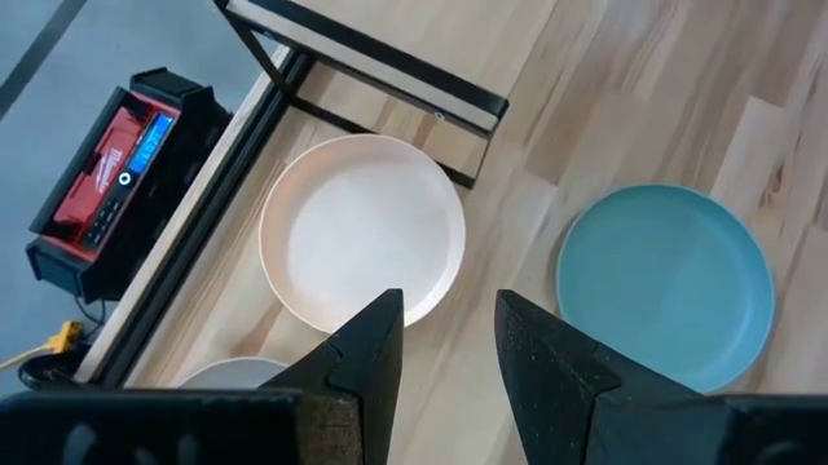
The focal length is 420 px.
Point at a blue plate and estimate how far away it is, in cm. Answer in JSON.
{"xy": [665, 282], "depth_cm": 38.2}
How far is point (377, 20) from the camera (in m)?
0.44
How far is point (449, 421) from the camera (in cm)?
36.6
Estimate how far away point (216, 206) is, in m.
0.39
